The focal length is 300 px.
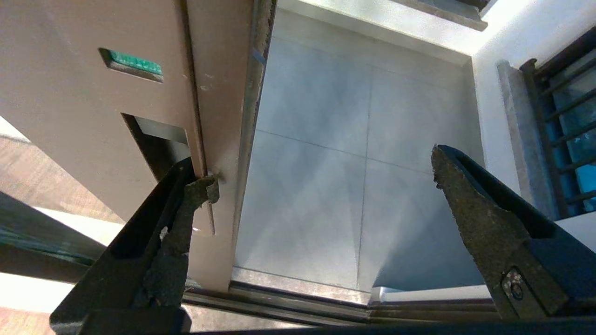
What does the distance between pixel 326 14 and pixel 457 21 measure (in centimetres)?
90.1

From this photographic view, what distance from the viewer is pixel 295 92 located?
164.8 centimetres

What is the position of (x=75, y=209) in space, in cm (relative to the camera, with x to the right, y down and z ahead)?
(-91.0, 16.7, 120.2)

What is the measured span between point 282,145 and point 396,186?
2.085 feet

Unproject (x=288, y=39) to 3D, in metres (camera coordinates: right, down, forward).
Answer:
(-0.060, -0.780, 1.789)

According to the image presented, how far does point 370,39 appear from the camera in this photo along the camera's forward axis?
6.473 ft

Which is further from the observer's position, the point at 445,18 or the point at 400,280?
the point at 445,18

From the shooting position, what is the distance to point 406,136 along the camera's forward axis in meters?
1.73

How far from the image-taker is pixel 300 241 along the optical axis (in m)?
1.32

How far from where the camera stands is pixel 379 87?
182.4cm

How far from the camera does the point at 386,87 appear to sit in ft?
6.04

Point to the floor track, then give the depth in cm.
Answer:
(302,302), 120.0 cm

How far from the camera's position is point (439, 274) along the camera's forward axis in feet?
4.69

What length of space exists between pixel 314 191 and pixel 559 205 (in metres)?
1.15

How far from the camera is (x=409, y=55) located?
2016 millimetres

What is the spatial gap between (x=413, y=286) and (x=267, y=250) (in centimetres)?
70.2

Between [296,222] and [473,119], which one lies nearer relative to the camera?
[296,222]

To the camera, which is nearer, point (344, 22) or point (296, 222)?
point (296, 222)
